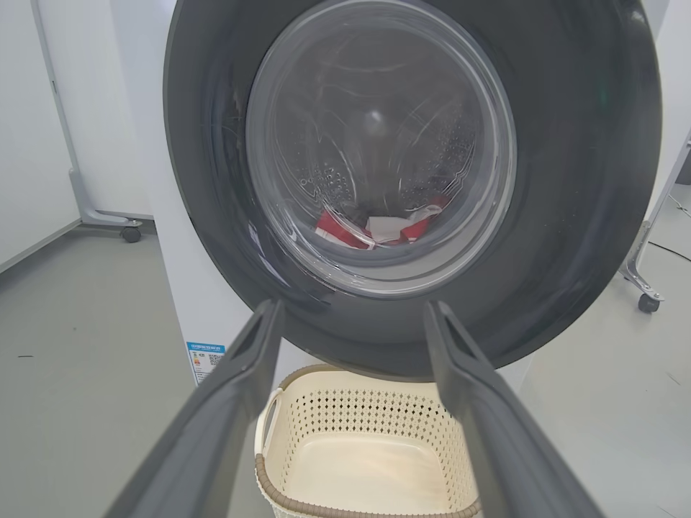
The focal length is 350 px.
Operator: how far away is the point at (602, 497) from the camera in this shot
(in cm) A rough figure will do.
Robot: Looks like 51 cm.
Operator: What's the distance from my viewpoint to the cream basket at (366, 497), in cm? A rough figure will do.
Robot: Estimated at 51 cm.
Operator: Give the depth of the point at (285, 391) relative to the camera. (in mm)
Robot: Approximately 515 mm.
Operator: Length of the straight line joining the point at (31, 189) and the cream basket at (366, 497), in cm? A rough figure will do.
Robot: It's about 119 cm.
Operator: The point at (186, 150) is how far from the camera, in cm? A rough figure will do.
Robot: About 42 cm from the camera.
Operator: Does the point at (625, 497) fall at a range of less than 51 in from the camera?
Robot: Yes.
